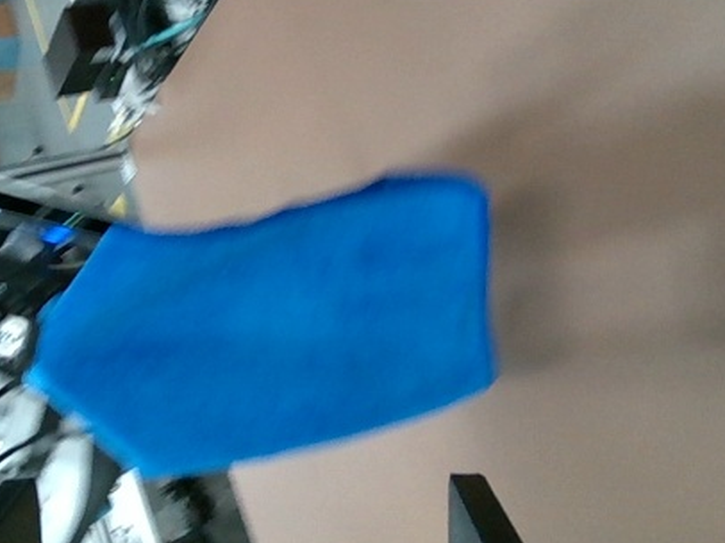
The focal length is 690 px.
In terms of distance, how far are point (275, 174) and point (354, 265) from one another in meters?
0.580

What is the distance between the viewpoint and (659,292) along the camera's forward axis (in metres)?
0.511

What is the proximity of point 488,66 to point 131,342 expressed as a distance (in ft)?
1.308

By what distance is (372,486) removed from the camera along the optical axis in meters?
0.915

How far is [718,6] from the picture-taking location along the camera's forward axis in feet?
1.396

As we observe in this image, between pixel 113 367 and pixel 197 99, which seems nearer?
pixel 113 367

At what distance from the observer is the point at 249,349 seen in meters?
0.324

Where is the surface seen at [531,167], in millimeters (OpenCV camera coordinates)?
(135, -85, 571)

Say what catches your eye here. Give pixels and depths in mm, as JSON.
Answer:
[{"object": "towel", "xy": [286, 333], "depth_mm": 332}]

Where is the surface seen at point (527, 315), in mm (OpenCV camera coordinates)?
(141, 37, 619)

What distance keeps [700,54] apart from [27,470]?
0.521m

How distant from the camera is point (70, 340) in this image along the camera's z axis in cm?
29.5

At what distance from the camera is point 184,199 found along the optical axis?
120.0 cm

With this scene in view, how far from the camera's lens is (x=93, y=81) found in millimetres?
1280

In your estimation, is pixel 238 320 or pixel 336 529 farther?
pixel 336 529

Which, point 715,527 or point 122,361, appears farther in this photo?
point 715,527

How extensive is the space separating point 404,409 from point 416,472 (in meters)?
0.495

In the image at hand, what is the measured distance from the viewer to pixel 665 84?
465 mm
